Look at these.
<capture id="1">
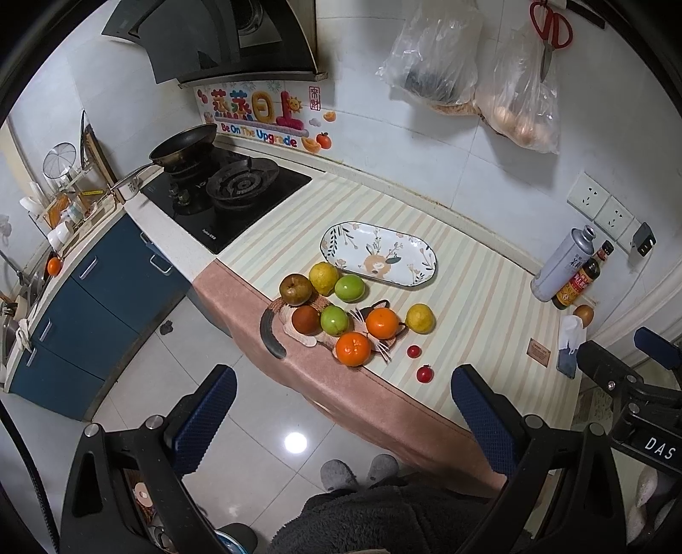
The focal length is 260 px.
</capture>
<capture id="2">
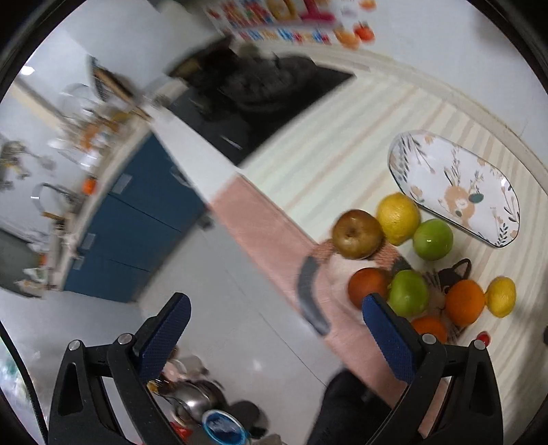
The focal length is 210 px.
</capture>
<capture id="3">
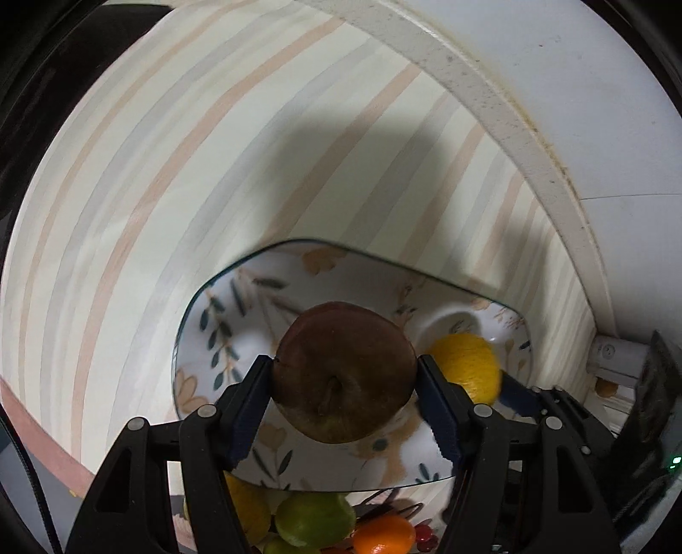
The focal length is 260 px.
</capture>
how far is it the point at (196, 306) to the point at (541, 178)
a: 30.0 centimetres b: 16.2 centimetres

a

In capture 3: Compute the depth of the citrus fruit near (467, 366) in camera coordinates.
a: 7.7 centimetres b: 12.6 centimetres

b

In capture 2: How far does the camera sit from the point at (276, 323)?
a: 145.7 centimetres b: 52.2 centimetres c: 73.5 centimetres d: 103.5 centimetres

d

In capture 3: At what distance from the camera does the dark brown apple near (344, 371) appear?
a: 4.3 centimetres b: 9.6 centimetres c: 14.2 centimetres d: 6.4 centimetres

b

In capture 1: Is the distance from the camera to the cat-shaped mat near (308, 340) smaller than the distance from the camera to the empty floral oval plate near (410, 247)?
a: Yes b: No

a

